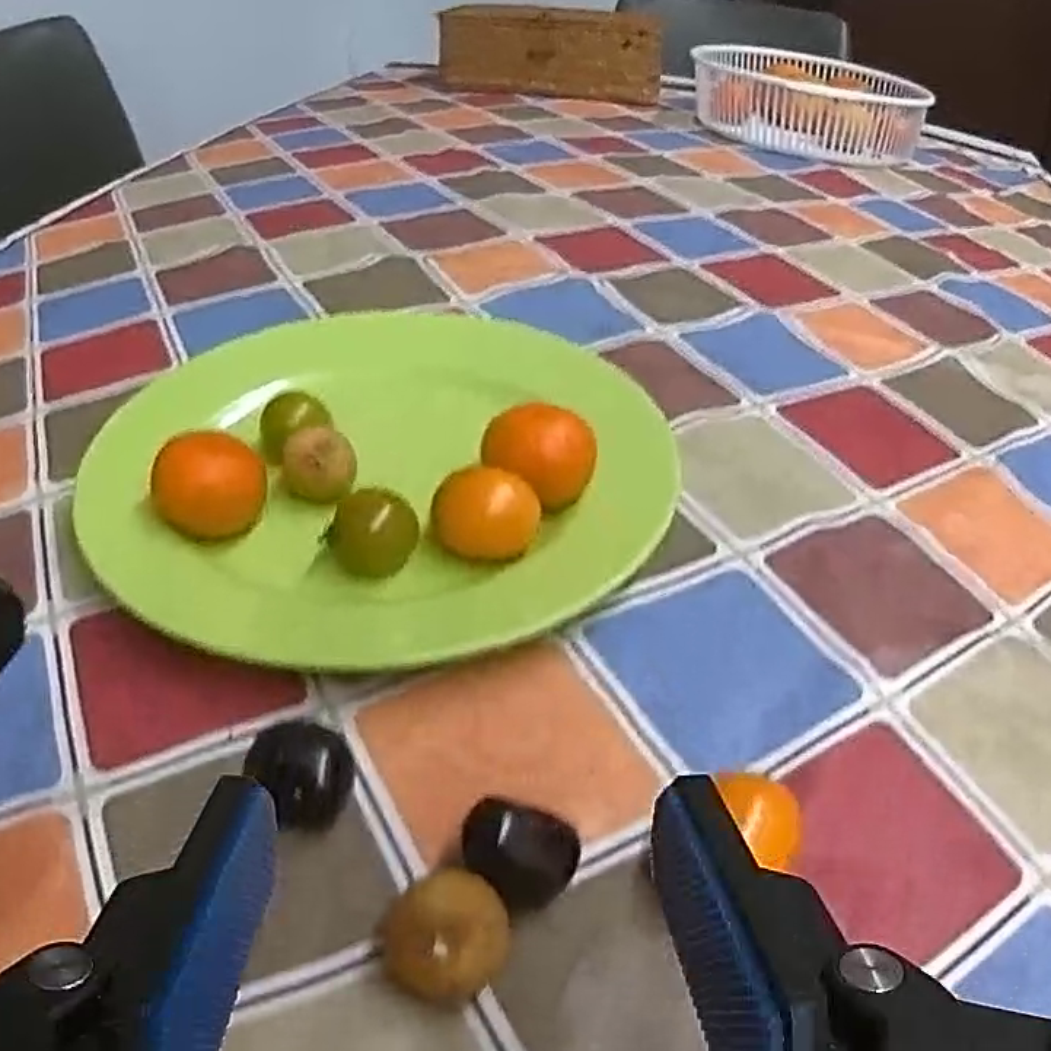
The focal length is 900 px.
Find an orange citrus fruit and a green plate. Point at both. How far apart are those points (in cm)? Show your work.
Orange citrus fruit: at (487, 512), depth ≈ 28.0 cm
Green plate: at (414, 387), depth ≈ 37.9 cm
Offset across the image ≈ 6.5 cm
Depth offset = 37.9 - 28.0 = 9.9 cm
Straight-line distance = √(offset across the image² + depth offset²) = √(6.5² + 9.9²) = 11.8 cm
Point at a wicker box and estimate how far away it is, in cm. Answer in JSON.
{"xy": [494, 44], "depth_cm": 90.1}
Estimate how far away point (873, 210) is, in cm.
63.6
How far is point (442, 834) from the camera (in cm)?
22.0
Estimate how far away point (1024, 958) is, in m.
0.182
